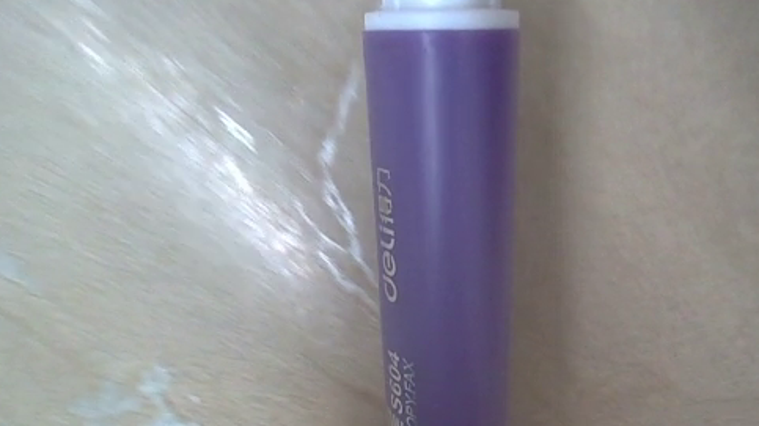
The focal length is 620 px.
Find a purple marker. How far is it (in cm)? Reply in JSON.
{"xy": [442, 38], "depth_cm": 5.7}
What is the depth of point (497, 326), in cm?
7.1
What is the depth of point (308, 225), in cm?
8.5
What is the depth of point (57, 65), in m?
0.08
